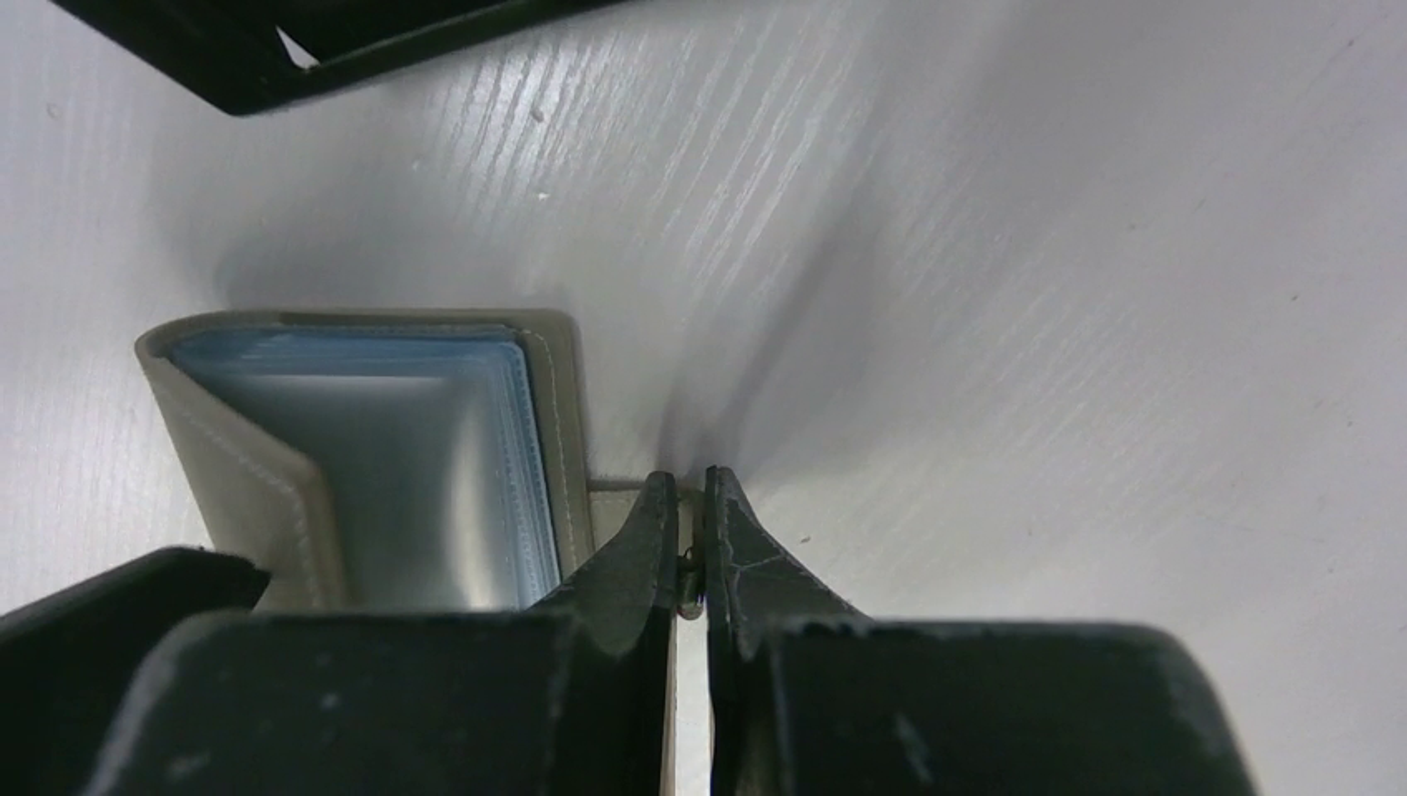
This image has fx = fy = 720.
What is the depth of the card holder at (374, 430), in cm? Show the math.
Real size ≈ 7.3 cm
Opposite edges: (184, 462), (583, 460)
Size in the image = √((583 − 184)² + (462 − 460)²) = 399 px
Distance from the camera = focal length × real size / size in the image = 720 × 7.3 / 399 = 13.2 cm
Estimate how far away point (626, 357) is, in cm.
14.1
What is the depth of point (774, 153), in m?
0.120
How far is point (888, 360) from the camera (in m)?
0.136
